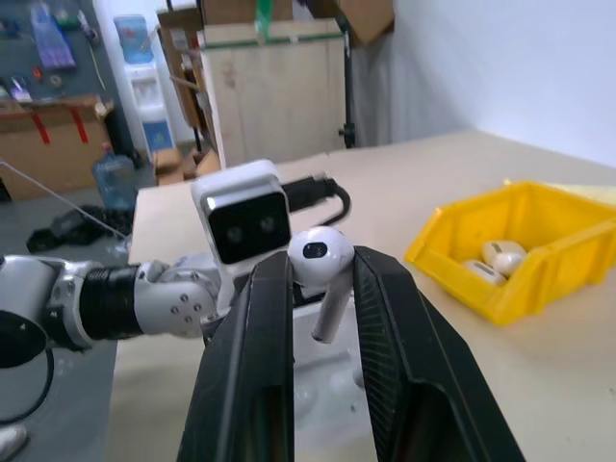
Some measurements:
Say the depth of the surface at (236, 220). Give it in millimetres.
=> approximately 186 millimetres
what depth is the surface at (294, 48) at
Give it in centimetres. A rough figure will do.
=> approximately 101 centimetres
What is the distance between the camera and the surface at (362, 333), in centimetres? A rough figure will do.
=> approximately 8 centimetres
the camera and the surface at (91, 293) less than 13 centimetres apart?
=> no
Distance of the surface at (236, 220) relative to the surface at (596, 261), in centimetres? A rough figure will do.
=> approximately 33 centimetres
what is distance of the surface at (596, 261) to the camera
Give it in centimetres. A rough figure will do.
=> approximately 34 centimetres
